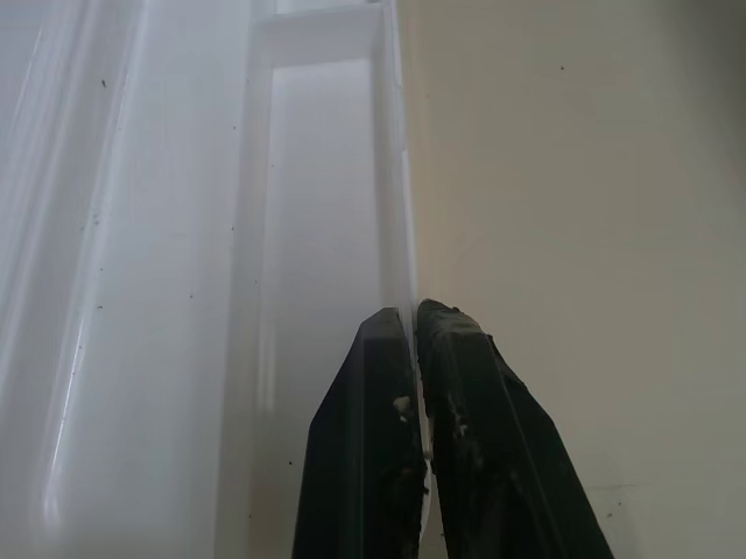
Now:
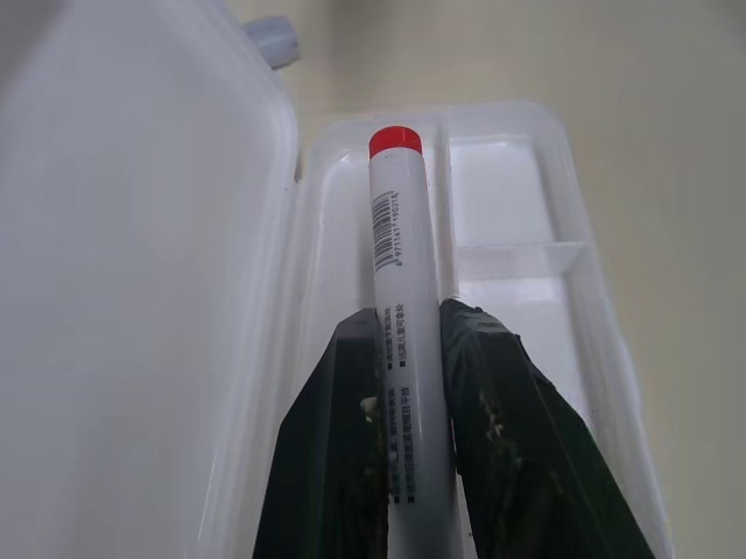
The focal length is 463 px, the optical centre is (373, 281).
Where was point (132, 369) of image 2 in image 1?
out of view
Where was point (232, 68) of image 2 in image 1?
out of view
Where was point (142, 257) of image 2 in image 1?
out of view
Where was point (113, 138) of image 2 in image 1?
out of view
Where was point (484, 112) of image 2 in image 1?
out of view
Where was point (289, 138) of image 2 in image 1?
out of view
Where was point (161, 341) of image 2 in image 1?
out of view
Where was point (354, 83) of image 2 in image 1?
out of view
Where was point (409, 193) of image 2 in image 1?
out of view
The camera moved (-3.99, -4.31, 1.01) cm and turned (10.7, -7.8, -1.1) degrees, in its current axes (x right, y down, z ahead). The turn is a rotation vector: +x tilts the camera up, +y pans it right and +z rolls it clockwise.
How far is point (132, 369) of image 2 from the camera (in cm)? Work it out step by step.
Match in image 1: out of view, so can't triangulate
Estimated depth ≈ 9.1 cm
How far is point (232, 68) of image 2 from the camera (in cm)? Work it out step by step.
Match in image 1: out of view, so can't triangulate
Estimated depth ≈ 13.5 cm
